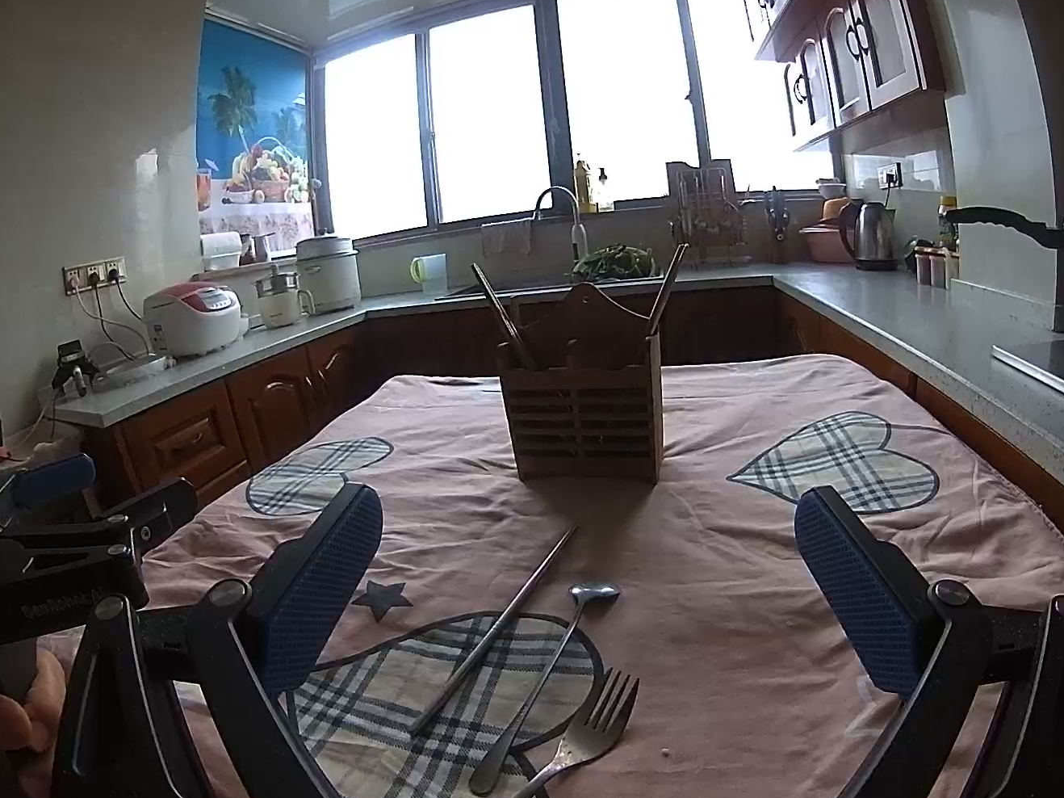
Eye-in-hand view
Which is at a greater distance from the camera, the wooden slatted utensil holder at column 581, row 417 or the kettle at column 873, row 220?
The kettle sits farther back.
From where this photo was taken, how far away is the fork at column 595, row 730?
19.5 cm from the camera.
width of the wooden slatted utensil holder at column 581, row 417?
Just about 14.9 cm.
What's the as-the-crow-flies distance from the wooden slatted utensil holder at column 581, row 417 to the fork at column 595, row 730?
Approximately 29.1 cm.
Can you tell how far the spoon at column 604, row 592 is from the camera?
The camera is 29.9 cm from the spoon at column 604, row 592.
